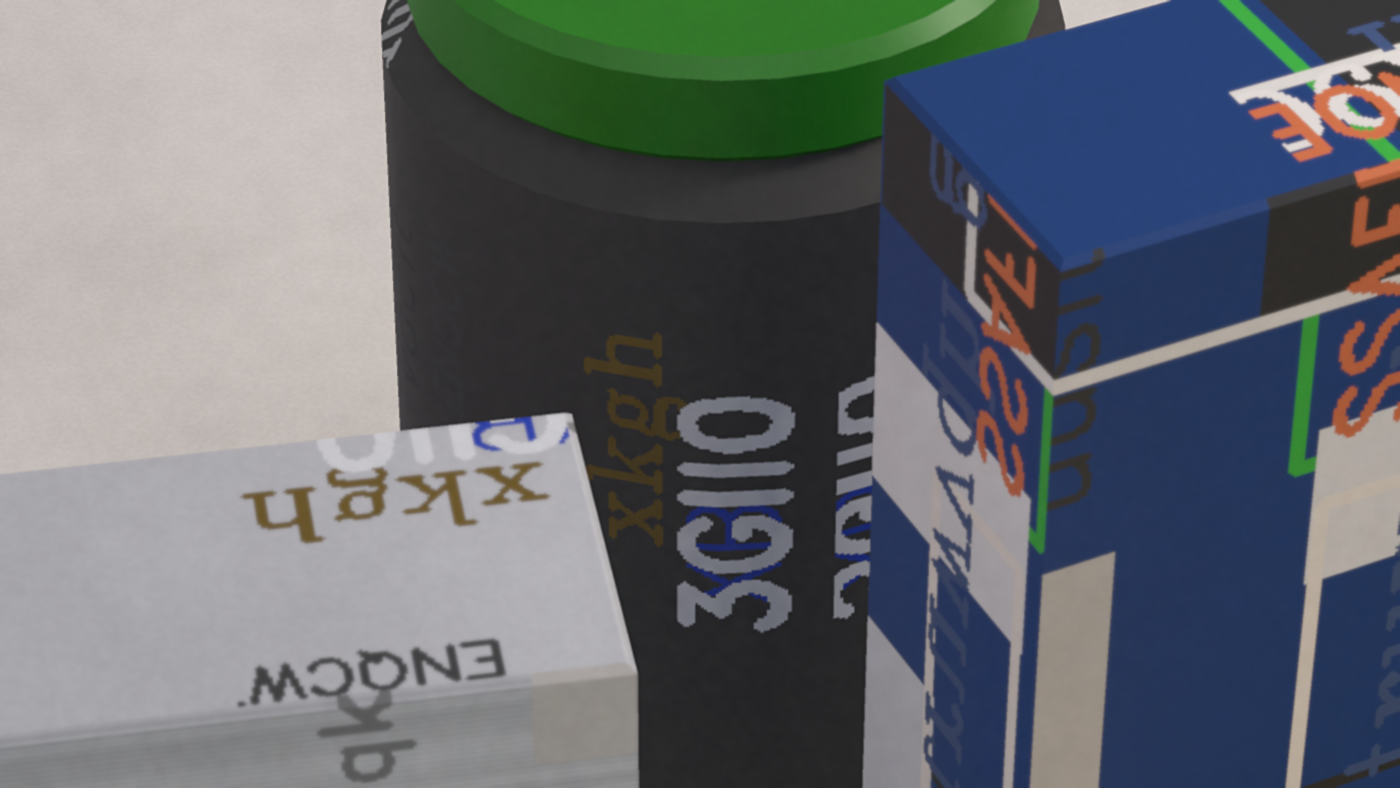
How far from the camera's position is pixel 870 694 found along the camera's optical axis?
53.0 centimetres

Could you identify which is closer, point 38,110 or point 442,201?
point 442,201

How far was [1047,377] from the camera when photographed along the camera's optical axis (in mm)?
465

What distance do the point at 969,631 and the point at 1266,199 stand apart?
63 mm

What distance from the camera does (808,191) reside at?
0.567 m

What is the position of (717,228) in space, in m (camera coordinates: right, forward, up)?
(0.002, 0.566, 0.020)

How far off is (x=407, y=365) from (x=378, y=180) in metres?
0.169

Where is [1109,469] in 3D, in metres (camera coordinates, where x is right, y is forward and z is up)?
(0.041, 0.474, -0.008)

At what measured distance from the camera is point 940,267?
0.481m

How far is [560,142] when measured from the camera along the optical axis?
0.570 metres

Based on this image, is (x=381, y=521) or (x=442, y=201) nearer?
(x=381, y=521)

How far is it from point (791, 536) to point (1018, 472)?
0.396 feet

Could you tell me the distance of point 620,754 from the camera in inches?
16.46

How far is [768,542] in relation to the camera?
0.596m

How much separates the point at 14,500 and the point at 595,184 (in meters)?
0.150

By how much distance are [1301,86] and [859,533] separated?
0.136 metres

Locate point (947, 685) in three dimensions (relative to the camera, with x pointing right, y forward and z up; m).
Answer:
(0.026, 0.509, -0.031)

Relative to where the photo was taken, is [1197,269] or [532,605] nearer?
[532,605]

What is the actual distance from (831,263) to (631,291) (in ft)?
0.080

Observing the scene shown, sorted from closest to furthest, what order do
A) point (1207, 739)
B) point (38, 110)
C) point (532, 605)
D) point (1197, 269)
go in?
point (532, 605)
point (1197, 269)
point (1207, 739)
point (38, 110)

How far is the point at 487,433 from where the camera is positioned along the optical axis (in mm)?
438

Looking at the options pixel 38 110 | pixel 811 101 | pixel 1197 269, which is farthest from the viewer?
pixel 38 110

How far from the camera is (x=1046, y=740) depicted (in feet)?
1.618
